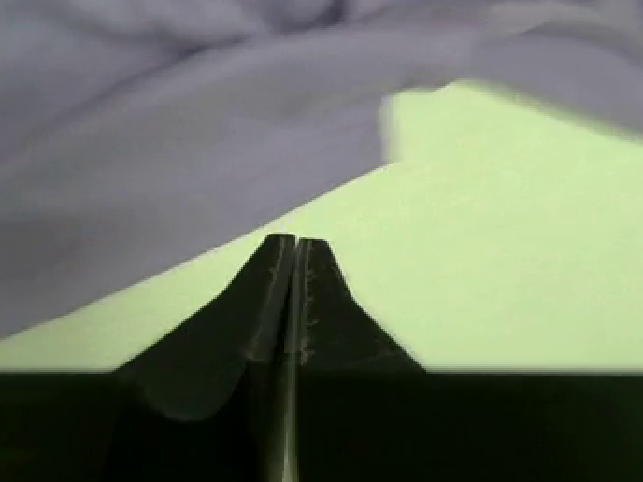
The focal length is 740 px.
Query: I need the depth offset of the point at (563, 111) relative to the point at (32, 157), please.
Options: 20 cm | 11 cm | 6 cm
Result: 11 cm
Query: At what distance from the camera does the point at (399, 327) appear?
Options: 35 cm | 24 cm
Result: 35 cm
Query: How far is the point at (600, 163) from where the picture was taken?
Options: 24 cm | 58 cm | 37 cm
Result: 37 cm
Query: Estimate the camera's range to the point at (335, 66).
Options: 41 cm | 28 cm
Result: 28 cm
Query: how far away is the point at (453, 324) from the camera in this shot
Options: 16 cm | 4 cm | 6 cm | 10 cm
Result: 10 cm
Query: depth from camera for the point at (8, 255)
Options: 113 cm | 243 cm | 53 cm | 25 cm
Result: 25 cm
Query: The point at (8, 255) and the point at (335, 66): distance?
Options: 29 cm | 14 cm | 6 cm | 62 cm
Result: 14 cm
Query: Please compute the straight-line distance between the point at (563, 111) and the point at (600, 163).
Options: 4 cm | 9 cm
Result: 4 cm
